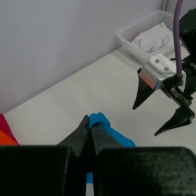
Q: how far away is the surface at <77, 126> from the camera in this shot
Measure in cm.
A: Close to 65.1 cm.
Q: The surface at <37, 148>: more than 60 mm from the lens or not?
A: No
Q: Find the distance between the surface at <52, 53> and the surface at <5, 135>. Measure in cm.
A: About 37.9 cm, straight-line.
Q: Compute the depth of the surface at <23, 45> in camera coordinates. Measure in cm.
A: 58.1 cm from the camera.
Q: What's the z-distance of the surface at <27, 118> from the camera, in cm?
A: Maybe 69.0 cm.
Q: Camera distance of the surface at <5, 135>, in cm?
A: It's 59.1 cm away.
